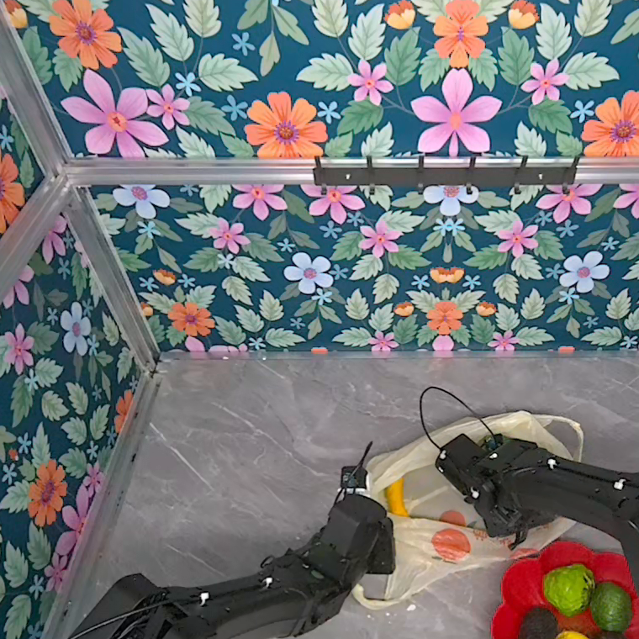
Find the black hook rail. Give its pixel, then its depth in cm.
(419, 177), 92.6 cm
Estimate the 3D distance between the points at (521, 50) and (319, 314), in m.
0.574
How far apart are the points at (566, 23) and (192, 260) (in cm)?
70.4
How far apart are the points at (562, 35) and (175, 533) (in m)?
0.919
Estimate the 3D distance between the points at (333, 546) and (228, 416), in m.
0.523
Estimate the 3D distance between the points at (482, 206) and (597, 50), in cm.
27.8
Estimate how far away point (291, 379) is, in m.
1.200
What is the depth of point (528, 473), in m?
0.699
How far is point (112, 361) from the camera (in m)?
1.155
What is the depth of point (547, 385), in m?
1.192
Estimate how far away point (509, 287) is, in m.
1.150
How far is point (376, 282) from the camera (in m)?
1.142
